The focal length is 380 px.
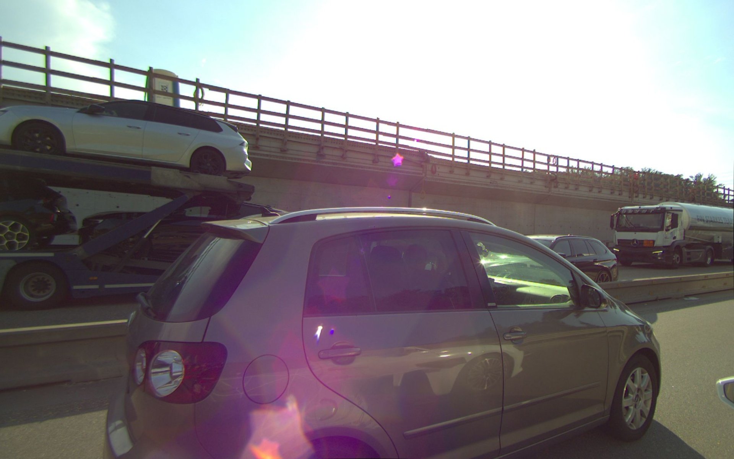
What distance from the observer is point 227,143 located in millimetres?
8096

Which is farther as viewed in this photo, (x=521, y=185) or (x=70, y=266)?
(x=521, y=185)

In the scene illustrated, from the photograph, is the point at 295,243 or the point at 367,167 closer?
the point at 295,243

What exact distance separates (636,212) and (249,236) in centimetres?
2425

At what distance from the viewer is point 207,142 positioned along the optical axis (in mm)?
7894

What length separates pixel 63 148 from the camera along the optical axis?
22.3ft

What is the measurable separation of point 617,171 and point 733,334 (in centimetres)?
2606

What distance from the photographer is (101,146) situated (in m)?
6.97

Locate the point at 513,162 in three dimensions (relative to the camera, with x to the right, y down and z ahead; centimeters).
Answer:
(846, -396, 2218)

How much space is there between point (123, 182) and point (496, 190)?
1874cm

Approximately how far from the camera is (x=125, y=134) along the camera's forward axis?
23.5ft

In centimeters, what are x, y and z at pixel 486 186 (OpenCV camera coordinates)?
(658, -248, 2130)

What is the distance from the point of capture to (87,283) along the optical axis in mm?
6394

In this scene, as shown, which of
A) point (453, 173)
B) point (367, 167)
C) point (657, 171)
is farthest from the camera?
point (657, 171)

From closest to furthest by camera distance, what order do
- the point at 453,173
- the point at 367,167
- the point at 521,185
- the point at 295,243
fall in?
the point at 295,243 < the point at 367,167 < the point at 453,173 < the point at 521,185

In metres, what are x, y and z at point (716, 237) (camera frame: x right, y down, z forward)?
(20.29, 0.28, 22.01)

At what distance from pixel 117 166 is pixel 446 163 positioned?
15.6 metres

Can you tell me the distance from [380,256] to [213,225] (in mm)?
781

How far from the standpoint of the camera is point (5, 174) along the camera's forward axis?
7859mm

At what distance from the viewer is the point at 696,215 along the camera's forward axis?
20341 millimetres

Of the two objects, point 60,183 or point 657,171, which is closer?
point 60,183

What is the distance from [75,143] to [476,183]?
1795 centimetres

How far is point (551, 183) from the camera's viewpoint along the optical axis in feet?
79.0
